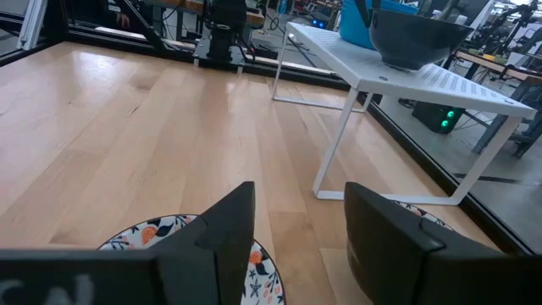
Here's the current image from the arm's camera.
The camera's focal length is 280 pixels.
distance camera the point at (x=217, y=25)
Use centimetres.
63.8 centimetres

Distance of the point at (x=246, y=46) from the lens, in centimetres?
68.9 centimetres

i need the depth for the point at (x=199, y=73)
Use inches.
26.2 inches

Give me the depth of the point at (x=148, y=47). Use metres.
0.699 metres

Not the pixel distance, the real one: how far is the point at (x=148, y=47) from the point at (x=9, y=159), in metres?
0.512 metres

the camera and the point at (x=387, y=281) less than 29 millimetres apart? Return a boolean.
false

